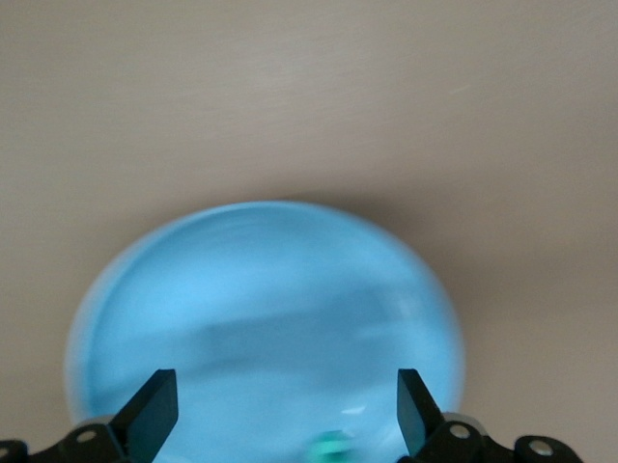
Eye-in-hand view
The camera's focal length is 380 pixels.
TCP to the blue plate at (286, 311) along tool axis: 0.046 m.
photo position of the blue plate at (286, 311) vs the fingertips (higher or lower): Higher.
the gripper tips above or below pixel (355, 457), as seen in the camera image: Above.
